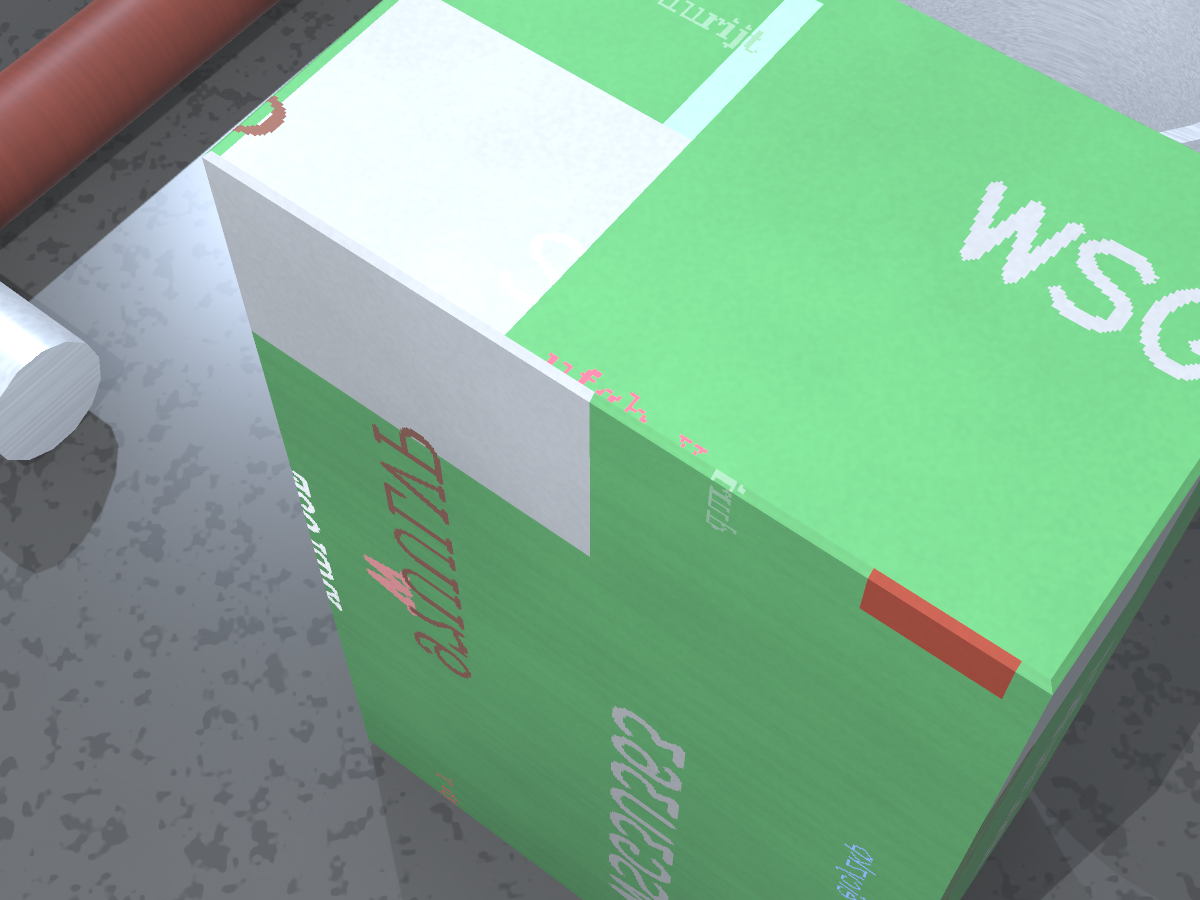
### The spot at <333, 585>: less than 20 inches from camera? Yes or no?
yes

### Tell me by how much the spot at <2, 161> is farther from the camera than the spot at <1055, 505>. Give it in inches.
It's 7.9 inches farther away.

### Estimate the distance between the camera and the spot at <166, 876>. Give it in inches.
The camera is 11.8 inches from the spot at <166, 876>.

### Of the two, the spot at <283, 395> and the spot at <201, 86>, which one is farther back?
The spot at <201, 86>, it's more distant.

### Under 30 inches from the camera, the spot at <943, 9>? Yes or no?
yes

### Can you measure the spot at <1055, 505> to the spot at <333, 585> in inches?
Approximately 5.1 inches.

